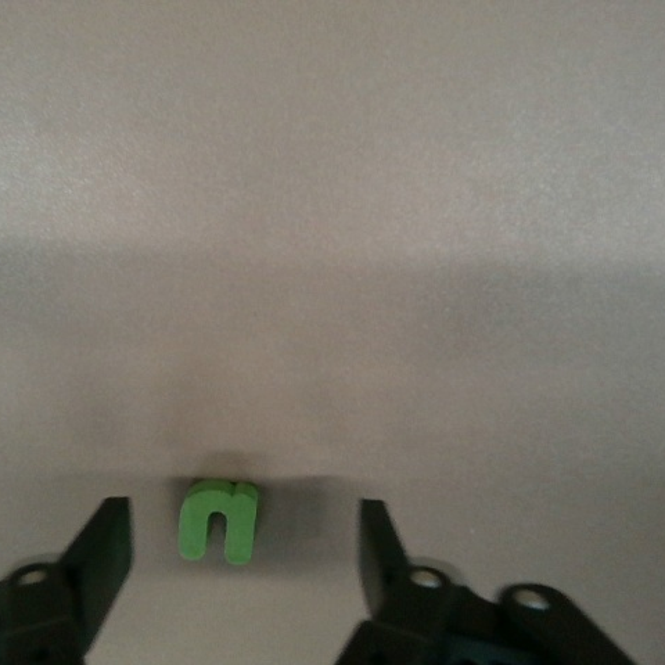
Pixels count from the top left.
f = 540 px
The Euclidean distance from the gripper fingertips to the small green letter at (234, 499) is 0.014 m.
